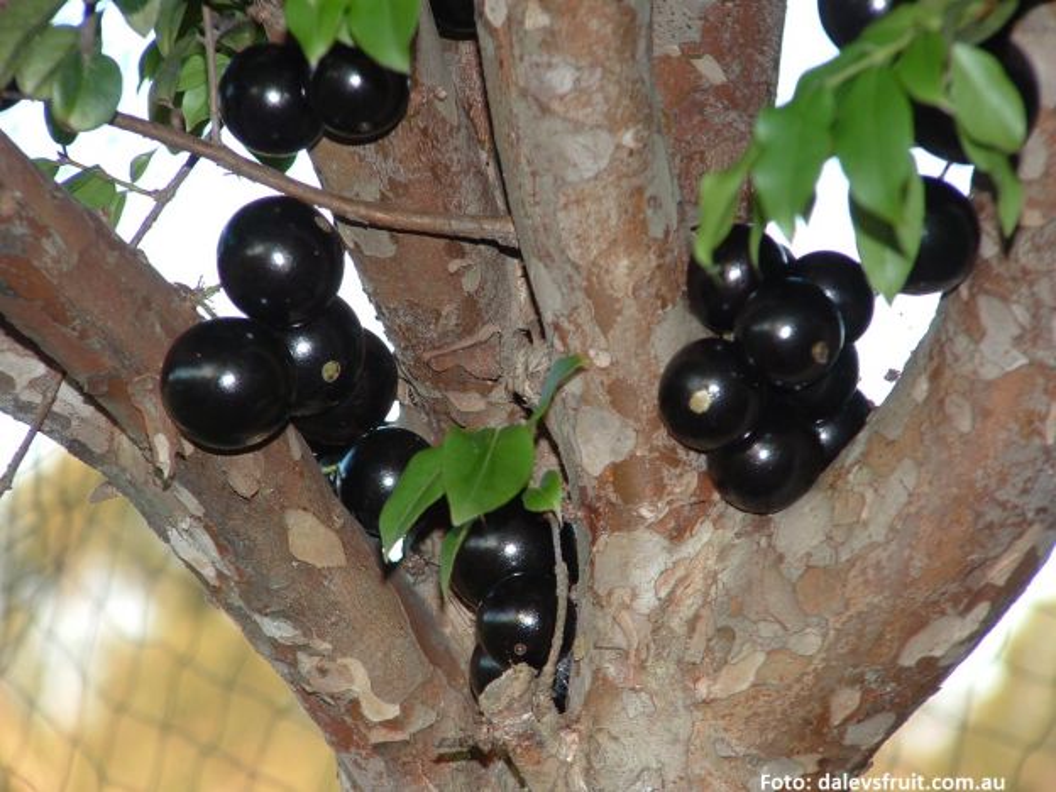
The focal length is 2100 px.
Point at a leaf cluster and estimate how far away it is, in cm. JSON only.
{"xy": [474, 476], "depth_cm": 39.3}
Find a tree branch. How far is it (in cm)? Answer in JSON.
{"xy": [327, 198], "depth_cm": 43.9}
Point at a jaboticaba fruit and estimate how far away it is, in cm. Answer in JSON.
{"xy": [227, 385], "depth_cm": 40.7}
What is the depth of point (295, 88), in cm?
43.9
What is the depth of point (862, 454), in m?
0.40
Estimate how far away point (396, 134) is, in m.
0.46
